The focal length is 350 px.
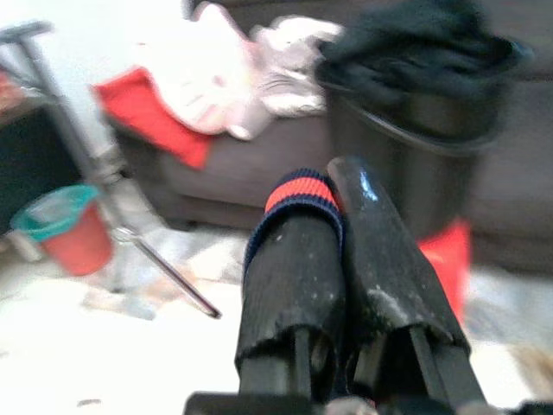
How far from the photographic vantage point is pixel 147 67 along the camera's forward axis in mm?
953

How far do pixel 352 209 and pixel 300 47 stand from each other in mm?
1012

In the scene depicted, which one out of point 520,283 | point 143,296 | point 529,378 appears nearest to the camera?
point 529,378

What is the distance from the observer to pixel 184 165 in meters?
1.114

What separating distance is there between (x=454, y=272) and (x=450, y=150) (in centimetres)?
23.0

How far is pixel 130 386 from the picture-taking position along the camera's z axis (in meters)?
0.935

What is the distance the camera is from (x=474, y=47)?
415 millimetres

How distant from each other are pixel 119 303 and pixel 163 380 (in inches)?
14.53

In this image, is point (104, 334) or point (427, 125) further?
point (104, 334)

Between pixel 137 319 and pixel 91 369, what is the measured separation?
182mm

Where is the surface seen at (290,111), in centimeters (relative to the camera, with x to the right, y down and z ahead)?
(4.0, -26.9, 102.1)

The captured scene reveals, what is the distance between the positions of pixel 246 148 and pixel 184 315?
0.559 metres

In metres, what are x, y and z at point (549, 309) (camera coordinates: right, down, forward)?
(0.721, 0.280, 0.918)

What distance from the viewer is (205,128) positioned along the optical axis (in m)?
1.010

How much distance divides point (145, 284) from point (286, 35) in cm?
96.4

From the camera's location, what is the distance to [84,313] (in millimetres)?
1175

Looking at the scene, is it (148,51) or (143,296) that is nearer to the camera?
(148,51)

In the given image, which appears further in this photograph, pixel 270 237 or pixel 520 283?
pixel 520 283

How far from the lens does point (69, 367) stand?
101.4 centimetres

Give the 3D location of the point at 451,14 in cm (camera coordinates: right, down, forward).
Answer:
(20.4, -22.2, 40.5)

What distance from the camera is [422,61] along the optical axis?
0.406m

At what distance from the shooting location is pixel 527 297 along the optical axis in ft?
3.131

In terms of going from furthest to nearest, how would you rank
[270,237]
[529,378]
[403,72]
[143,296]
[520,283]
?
[143,296]
[520,283]
[529,378]
[403,72]
[270,237]
